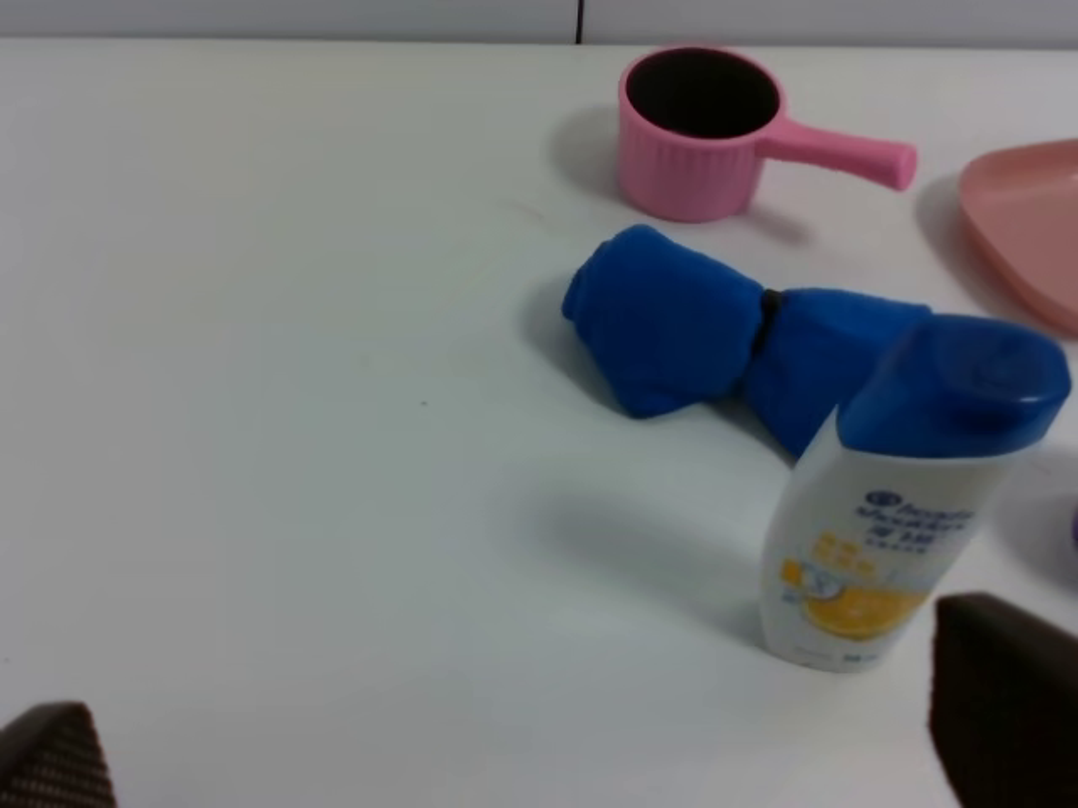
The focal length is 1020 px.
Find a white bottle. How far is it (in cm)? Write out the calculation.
Location: (871, 544)
Endpoints: (817, 431), (971, 538)
Apparent size = √((971 - 817)² + (538 - 431)²) = 188 px
Physical size ≈ 5.5 cm
Depth = focal length · physical size / apparent size = 1020 · 5.5 / 188 = 29.8 cm
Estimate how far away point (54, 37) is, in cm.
66.3
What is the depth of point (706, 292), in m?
0.457
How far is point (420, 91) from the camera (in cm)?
63.8
